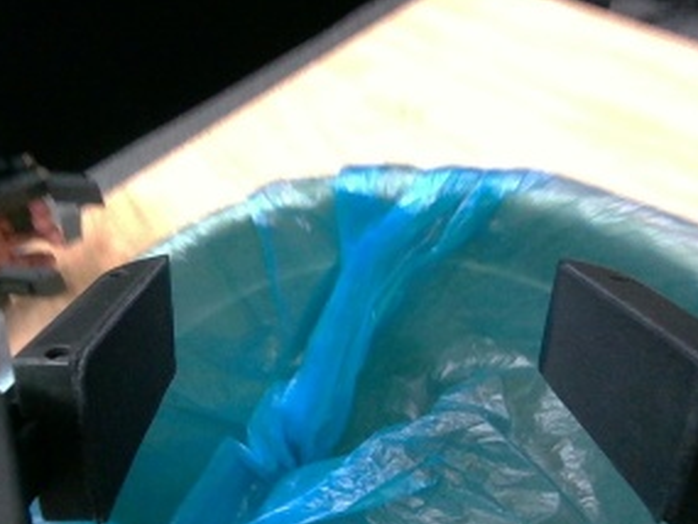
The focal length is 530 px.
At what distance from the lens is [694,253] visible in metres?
0.124

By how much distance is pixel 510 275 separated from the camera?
163mm

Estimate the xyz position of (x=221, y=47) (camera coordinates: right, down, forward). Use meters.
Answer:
(-0.278, -0.466, 1.138)

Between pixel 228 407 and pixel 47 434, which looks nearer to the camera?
pixel 47 434

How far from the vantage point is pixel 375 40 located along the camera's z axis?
1.852 ft

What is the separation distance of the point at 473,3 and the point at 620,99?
0.207m

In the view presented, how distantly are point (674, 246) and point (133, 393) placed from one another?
0.390ft

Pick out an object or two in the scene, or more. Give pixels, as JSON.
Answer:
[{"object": "crumpled bag", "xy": [375, 388]}]

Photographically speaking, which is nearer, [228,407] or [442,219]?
[442,219]

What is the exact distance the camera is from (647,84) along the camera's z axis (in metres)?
0.435

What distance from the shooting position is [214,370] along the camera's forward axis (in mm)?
195

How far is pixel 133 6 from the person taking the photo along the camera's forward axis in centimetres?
98.6

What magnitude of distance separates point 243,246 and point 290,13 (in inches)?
45.74

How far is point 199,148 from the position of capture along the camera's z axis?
530 mm

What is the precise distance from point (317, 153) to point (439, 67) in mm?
146

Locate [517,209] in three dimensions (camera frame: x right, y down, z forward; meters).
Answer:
(0.044, -0.014, 0.145)

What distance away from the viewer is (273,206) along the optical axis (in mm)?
161

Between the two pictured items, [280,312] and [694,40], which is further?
[694,40]
